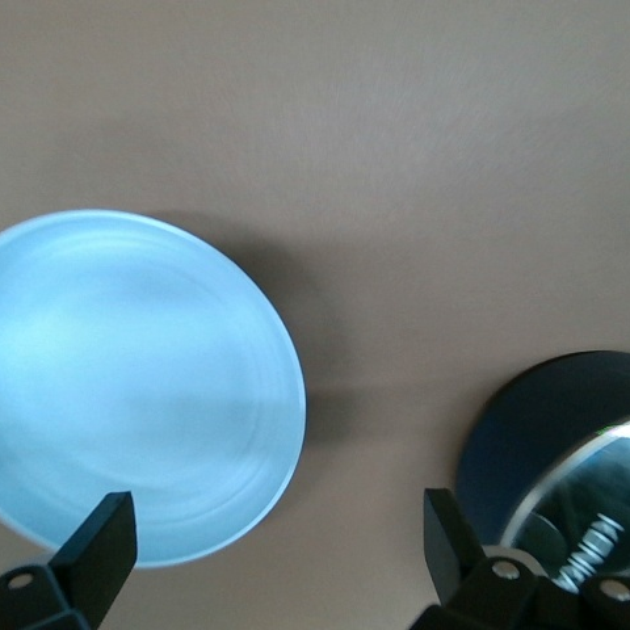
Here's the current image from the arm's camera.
tcp to the blue plate at column 113, row 394 along the approach axis, how far approximately 12.2cm
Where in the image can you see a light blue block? No light blue block in view, so I can't say.
